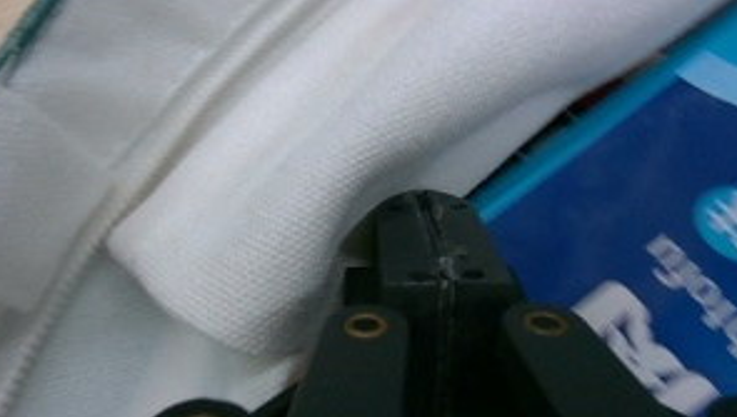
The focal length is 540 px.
Point (228, 315) appears at a camera distance of 9.4 centimetres.
Looking at point (348, 178) and point (575, 178), the camera sits closer to point (348, 178).
The Euclidean distance from point (575, 178) to point (228, 315) measures 7.8 centimetres.
